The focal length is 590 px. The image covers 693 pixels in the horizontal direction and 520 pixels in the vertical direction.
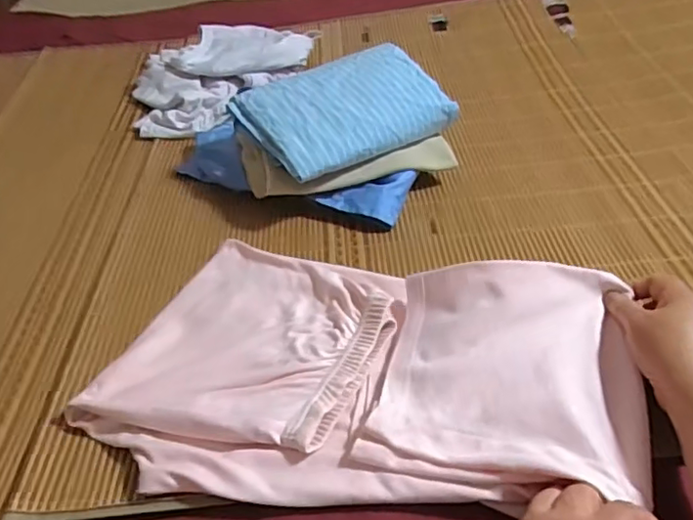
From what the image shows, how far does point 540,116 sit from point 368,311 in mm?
500

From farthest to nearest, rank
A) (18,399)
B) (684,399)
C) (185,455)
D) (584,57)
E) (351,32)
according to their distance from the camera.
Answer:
(351,32), (584,57), (18,399), (185,455), (684,399)

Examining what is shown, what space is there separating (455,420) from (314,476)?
0.12 meters

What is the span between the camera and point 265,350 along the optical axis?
54.2cm

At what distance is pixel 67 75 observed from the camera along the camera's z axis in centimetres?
105.4

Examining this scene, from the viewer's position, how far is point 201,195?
766 mm

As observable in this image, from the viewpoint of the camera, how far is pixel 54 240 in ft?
2.36

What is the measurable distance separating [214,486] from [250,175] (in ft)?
1.27

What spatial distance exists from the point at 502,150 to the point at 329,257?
1.007 feet

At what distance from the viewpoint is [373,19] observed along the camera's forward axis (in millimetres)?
1118

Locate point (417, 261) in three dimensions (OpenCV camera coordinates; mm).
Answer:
(78, 2, 645)

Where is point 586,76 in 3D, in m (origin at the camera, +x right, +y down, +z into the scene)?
(0.383, -0.292, 0.945)

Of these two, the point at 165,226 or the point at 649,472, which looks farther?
the point at 165,226

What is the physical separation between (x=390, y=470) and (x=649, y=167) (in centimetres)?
54.1

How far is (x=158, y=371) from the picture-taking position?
53.3cm

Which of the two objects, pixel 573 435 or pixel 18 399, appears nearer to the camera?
pixel 573 435

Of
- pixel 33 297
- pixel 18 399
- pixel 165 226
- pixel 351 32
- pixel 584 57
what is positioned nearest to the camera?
pixel 18 399

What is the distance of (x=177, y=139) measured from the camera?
0.87m

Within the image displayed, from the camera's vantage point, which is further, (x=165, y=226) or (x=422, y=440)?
(x=165, y=226)

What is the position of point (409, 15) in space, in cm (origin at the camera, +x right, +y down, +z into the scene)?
(11.9, -46.7, 113.2)

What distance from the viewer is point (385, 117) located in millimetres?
705

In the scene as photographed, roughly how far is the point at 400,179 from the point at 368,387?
28.2 centimetres

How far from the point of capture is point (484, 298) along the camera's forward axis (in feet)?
1.71
